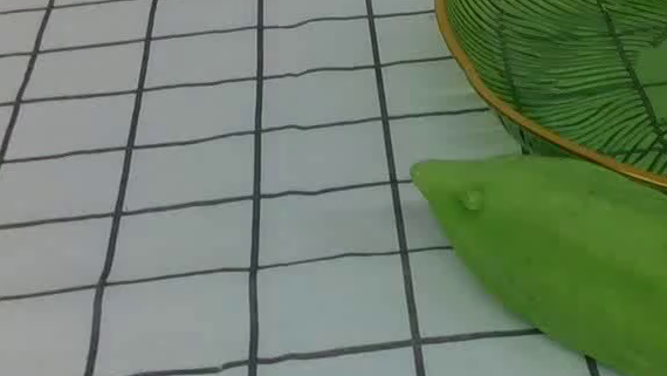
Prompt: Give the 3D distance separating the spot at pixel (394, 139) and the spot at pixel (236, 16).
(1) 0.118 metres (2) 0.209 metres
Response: 1

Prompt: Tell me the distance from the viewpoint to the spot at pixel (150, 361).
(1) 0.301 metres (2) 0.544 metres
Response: 1

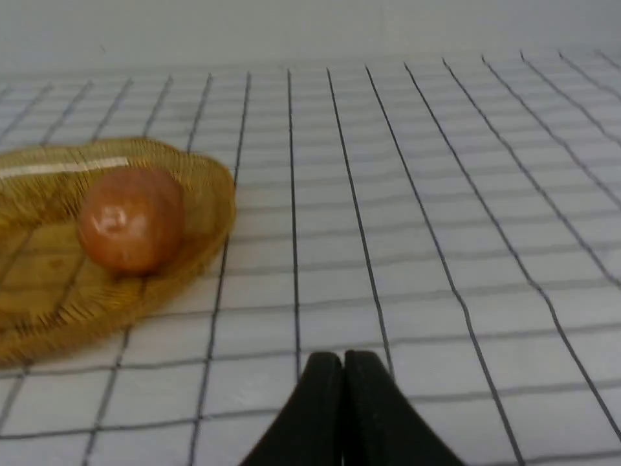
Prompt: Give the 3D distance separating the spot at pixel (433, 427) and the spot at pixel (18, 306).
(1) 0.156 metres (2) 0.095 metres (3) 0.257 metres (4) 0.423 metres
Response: 3

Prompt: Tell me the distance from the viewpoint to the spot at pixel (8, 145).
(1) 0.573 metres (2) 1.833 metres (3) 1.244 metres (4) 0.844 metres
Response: 1

